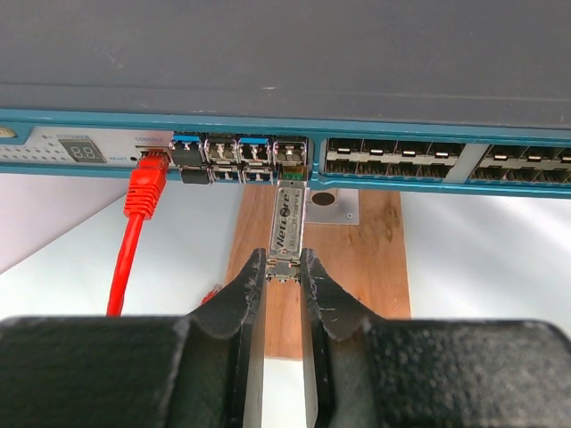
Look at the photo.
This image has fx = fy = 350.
[request] Suppose a robot drags the red connector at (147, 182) a little to the right. Relative to the image, is that away from the centre or toward the centre?
[reply] toward the centre
[request] Suppose the red connector gets flicked horizontally so it leaves the picture as soon as possible. Does it go left or right?
[reply] left
